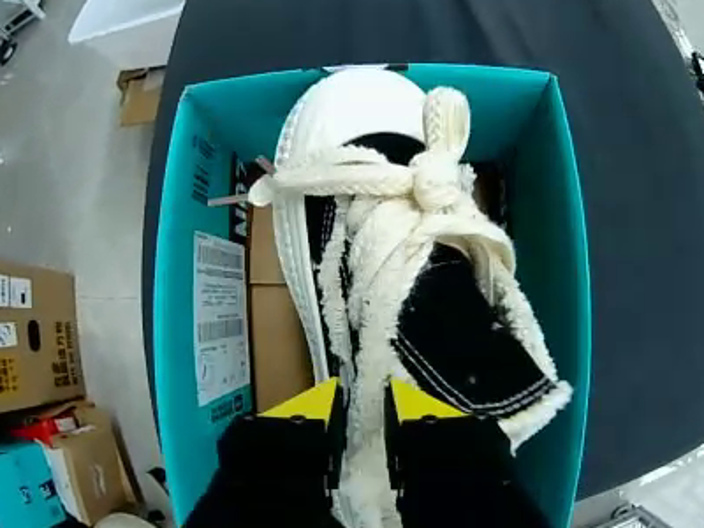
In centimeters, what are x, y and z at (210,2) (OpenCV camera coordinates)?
(-19.4, -34.5, 38.0)

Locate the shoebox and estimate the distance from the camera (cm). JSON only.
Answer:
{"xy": [201, 294], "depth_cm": 22.2}

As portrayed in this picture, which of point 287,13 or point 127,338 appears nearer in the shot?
point 287,13

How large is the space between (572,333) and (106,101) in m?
1.764

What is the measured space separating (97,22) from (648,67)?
117.8cm

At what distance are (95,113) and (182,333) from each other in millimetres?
1620

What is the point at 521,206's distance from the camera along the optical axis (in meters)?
0.258

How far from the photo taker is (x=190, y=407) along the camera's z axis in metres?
0.197

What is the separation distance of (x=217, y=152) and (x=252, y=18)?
24.9 centimetres

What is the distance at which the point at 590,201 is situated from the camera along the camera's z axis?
0.303 metres

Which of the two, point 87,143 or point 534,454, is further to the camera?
point 87,143

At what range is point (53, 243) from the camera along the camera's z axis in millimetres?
1205

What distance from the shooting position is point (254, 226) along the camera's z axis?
32.1cm

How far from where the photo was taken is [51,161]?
1.253 m

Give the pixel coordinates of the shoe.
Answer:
[416, 240]

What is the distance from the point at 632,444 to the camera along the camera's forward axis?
0.270 metres

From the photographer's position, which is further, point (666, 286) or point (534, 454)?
point (666, 286)

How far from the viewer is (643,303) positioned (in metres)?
0.286

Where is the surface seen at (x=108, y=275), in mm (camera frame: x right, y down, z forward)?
(-903, 51, 1166)
